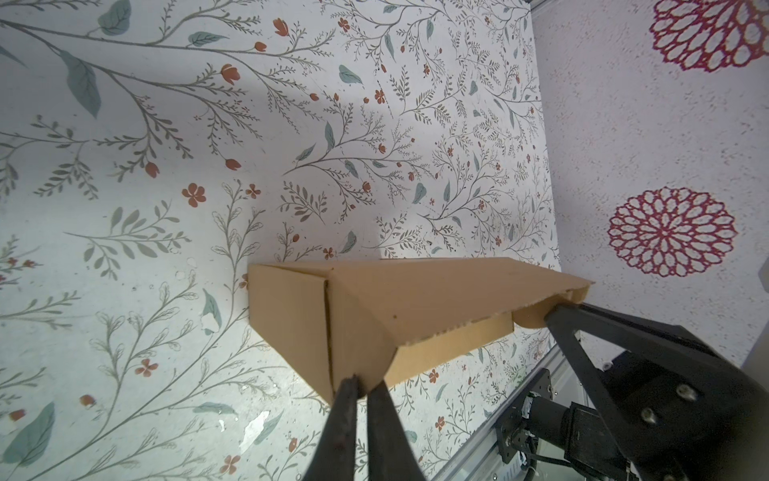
- Give me the side offset to the tan-brown cardboard paper box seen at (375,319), measured from the fingertips.
- Right 0.3 centimeters
- By how much should the gripper move forward to bring its tips level with the tan-brown cardboard paper box?
- 0.7 centimeters
